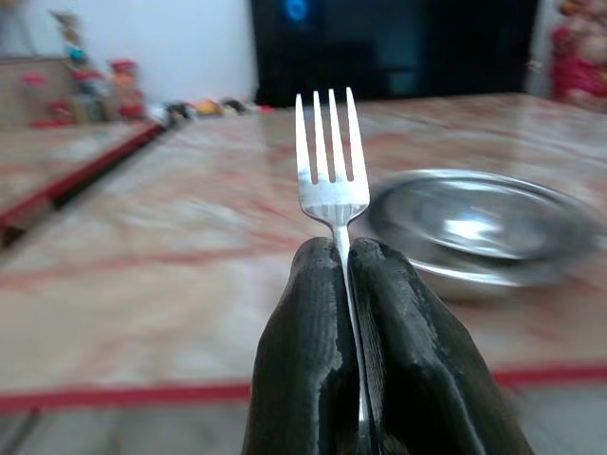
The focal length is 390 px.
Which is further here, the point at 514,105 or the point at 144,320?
the point at 514,105

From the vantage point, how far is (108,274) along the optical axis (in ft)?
1.120

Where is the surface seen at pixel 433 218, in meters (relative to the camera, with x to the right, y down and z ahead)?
(0.102, -0.004, 0.295)

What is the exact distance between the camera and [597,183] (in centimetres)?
43.4

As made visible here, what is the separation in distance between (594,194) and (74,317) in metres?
0.509

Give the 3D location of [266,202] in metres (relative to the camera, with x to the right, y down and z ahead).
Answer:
(-0.044, -0.025, 0.458)

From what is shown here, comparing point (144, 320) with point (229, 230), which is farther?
point (229, 230)

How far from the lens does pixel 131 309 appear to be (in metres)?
0.293

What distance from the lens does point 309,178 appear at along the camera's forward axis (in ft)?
0.417

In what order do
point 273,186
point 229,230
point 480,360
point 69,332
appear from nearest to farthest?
point 480,360, point 69,332, point 229,230, point 273,186

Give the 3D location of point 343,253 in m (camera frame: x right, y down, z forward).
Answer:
(0.011, 0.008, 0.104)

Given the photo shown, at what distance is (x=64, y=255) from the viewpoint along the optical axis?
38.2 centimetres

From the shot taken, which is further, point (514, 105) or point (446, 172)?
point (514, 105)

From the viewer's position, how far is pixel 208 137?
83.1 cm

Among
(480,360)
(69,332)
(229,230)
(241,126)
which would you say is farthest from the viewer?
(241,126)

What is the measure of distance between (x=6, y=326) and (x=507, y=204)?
40.5 cm

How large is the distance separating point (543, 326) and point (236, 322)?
0.201 metres

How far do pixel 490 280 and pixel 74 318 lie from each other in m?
0.294

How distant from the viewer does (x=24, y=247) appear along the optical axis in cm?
40.5

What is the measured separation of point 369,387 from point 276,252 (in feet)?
0.934

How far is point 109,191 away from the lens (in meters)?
0.544

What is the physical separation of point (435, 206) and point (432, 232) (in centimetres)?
4.1

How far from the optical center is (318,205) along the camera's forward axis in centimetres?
11.9
